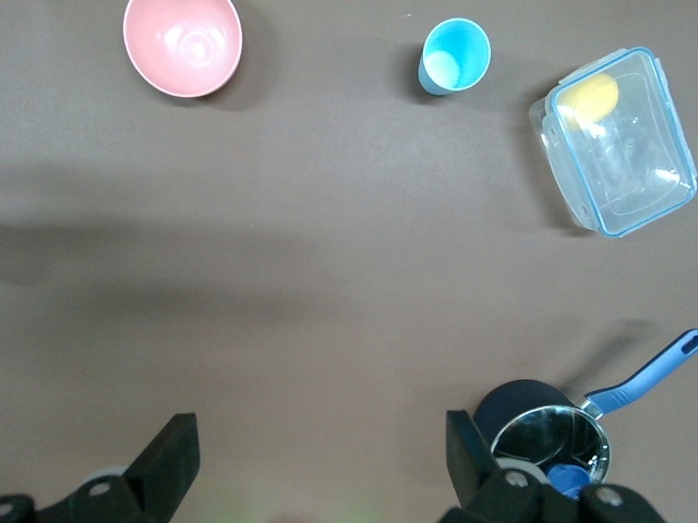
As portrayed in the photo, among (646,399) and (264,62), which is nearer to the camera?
(264,62)

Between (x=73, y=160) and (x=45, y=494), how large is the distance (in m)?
0.51

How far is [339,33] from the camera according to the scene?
1.759 ft

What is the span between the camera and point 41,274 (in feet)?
1.91

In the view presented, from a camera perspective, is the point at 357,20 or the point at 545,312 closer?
the point at 357,20

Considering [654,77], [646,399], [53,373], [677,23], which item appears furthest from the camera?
[646,399]

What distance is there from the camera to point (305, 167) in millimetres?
567

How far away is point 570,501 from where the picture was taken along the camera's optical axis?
0.10 metres

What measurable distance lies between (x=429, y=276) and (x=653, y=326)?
355 millimetres

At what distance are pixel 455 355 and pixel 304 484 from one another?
0.31m

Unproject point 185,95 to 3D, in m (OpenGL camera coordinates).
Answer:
(-0.203, 0.206, -0.513)

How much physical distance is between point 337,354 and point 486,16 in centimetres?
50.0

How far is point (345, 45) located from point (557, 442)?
2.093 ft

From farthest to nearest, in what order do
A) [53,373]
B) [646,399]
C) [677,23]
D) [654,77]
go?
[646,399] → [53,373] → [677,23] → [654,77]

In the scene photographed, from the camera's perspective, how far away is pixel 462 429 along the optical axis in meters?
0.13

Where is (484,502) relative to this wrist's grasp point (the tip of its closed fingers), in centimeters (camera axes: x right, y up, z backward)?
(4.1, 0.6, 6.9)

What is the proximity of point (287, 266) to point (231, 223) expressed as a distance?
95mm

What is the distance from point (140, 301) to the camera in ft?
1.95

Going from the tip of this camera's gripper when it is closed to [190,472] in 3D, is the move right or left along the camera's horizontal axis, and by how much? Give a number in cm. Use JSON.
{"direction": "left", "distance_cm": 4.4}

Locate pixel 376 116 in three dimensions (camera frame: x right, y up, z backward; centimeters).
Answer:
(3.3, 19.5, -55.8)

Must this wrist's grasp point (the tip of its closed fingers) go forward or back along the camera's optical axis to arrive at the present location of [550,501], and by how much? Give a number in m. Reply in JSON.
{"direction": "back", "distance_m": 0.064}

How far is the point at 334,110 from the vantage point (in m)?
0.56

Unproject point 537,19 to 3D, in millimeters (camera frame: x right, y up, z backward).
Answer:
(241, 317, -542)

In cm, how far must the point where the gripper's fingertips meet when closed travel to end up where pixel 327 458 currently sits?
54.9

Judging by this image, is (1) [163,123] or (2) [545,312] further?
(2) [545,312]

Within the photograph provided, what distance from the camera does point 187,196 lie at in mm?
569

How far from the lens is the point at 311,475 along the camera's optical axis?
2.164 feet
